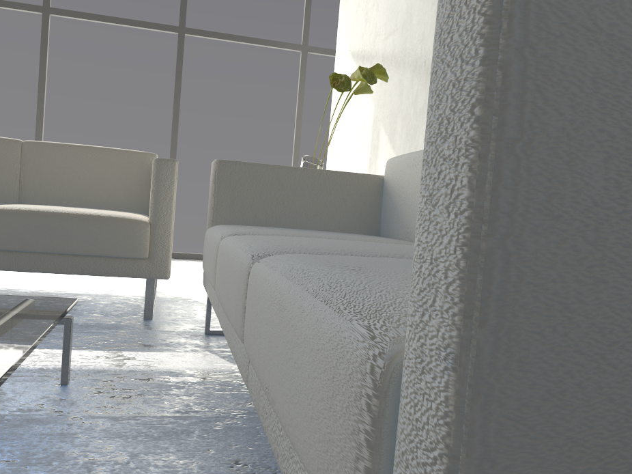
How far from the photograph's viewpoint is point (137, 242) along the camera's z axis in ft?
7.09

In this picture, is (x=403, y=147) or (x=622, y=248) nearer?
(x=622, y=248)

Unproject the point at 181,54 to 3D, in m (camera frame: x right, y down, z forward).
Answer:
(-1.03, -1.38, 4.62)

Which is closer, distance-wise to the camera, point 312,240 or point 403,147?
point 312,240

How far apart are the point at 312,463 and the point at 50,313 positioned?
94 centimetres

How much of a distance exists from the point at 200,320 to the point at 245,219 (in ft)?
1.59

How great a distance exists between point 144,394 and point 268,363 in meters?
0.81

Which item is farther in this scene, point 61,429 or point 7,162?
point 7,162

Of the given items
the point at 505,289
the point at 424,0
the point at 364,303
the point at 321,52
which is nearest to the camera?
the point at 505,289

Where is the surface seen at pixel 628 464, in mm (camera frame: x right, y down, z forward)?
(153, 111, 296)

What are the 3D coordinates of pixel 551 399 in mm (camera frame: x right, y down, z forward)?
(110, 76, 283)

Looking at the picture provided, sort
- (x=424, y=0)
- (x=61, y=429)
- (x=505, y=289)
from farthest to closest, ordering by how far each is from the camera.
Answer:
1. (x=424, y=0)
2. (x=61, y=429)
3. (x=505, y=289)

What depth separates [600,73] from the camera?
280 mm

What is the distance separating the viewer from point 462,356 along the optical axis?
278mm

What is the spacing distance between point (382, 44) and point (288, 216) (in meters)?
1.33

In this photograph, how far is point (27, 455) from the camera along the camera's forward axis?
0.99 metres

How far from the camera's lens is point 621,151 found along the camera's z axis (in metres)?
0.28

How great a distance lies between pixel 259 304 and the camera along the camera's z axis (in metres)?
0.74

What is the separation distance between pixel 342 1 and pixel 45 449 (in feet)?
11.0

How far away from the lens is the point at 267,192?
2.05m

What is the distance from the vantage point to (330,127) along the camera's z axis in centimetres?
385

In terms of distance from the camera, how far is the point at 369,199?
2.14 m

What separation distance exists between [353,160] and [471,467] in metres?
3.08
